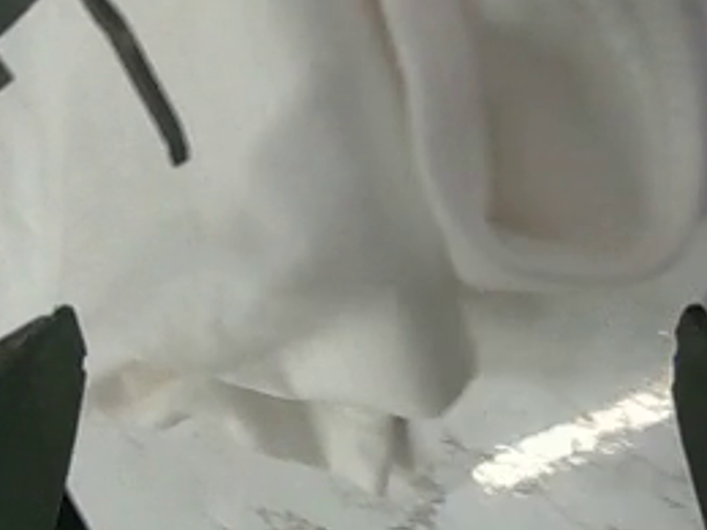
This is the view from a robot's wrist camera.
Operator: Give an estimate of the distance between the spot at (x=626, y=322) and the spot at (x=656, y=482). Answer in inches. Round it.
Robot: About 1 in.
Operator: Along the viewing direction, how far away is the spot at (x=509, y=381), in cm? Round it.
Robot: About 19 cm.
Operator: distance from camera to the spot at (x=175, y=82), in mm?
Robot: About 166 mm.
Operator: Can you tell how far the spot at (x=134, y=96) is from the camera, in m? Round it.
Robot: About 0.18 m.
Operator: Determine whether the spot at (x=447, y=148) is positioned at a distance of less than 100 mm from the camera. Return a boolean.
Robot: False
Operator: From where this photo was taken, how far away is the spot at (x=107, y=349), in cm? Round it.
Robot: About 20 cm.
